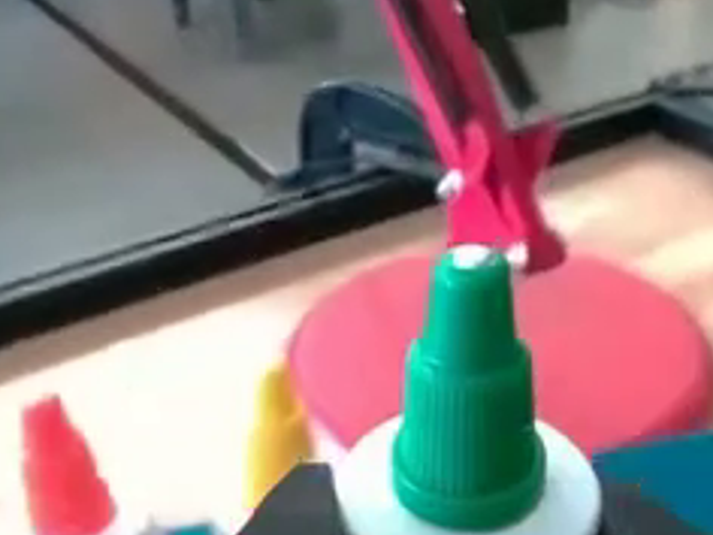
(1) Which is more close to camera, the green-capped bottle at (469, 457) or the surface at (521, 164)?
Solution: the green-capped bottle at (469, 457)
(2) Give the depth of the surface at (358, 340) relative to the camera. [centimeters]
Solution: 33.8 centimeters
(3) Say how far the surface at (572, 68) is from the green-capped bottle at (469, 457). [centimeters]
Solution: 315.0 centimeters
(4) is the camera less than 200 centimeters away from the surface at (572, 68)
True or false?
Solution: false
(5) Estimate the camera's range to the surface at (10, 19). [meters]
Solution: 4.163 meters
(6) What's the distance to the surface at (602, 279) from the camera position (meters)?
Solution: 0.362 meters
